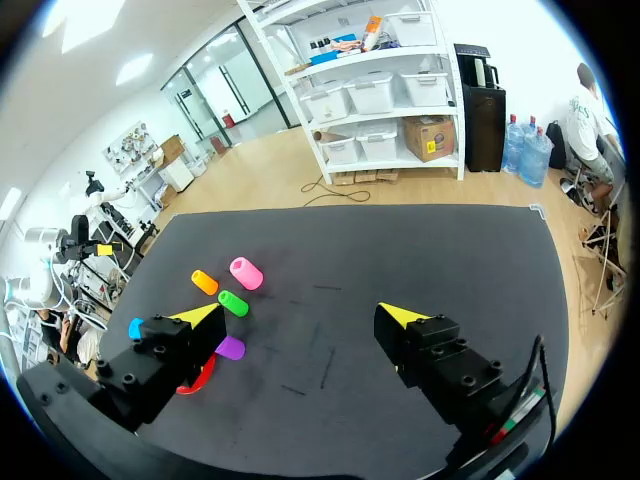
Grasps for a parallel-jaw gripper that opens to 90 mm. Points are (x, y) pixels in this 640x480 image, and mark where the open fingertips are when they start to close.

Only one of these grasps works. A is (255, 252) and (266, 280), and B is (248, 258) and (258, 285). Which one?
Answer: B

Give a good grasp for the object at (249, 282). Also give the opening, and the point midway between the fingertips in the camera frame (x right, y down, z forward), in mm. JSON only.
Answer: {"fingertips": [[237, 287], [258, 263]], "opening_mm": 58, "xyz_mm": [-106, 74, 363]}

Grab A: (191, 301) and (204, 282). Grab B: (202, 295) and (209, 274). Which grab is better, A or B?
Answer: B

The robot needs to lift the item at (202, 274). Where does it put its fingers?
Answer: [[200, 293], [213, 274]]

